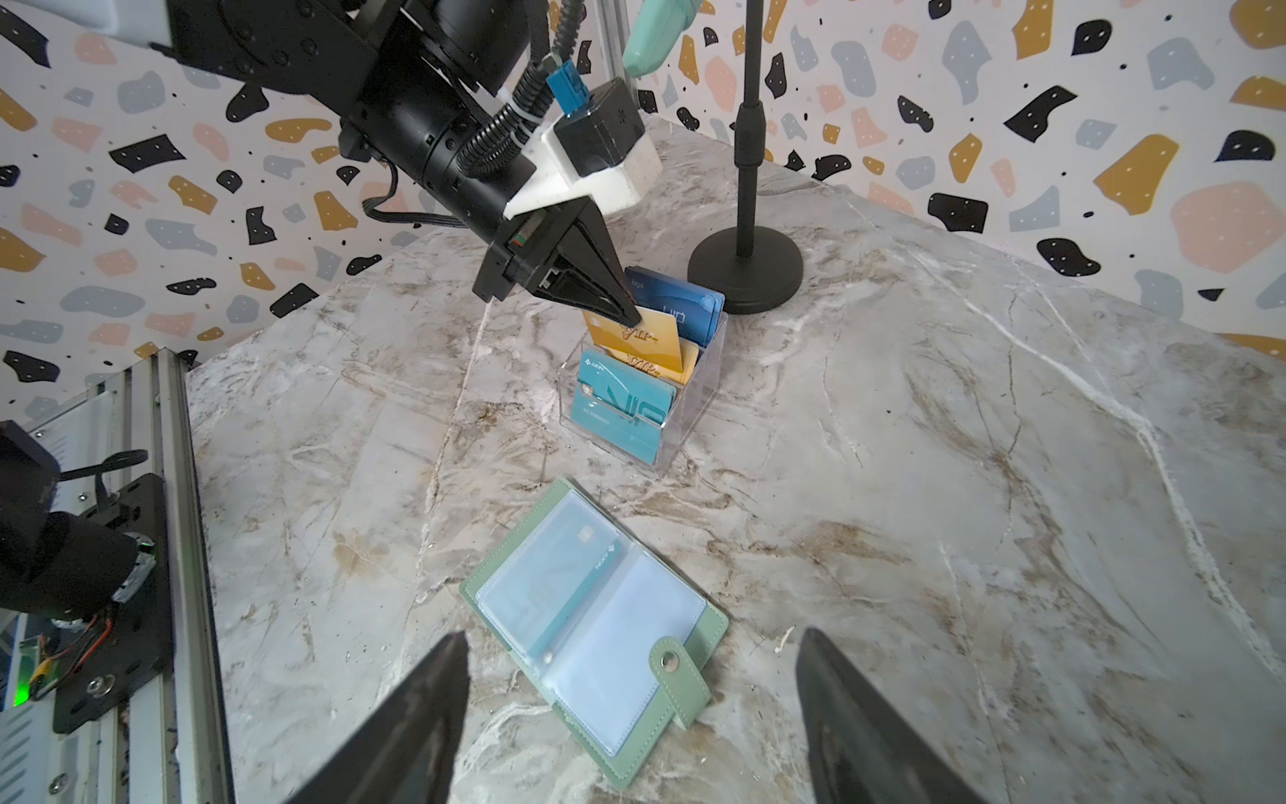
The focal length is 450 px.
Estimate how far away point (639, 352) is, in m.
0.36
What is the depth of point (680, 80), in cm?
65.2
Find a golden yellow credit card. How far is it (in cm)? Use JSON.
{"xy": [650, 342], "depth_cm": 34.1}
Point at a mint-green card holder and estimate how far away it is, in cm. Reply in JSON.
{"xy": [676, 657], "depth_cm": 25.2}
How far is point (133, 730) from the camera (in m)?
0.30
